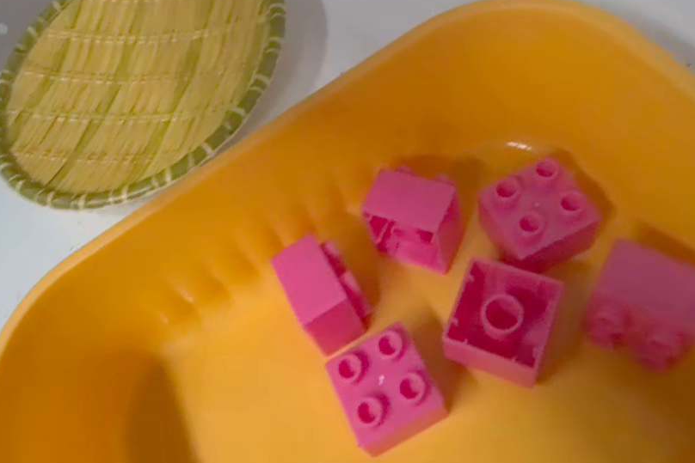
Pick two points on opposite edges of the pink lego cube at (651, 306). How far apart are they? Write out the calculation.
Real size: about 3.1 cm
Endpoints: (633, 352), (671, 257)
Size in the image = sqrt((671 - 633)^2 + (352 - 257)^2) = 102 px
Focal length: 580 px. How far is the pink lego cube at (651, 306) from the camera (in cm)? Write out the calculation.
Depth = focal length * real size / size in the image = 580 * 3.1 / 102 = 17.6 cm
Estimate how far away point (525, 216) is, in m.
0.206
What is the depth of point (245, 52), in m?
0.300
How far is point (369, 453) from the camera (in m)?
0.201
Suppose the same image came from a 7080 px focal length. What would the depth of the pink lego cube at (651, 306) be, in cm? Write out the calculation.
Depth = focal length * real size / size in the image = 7080 * 3.1 / 102 = 215.2 cm
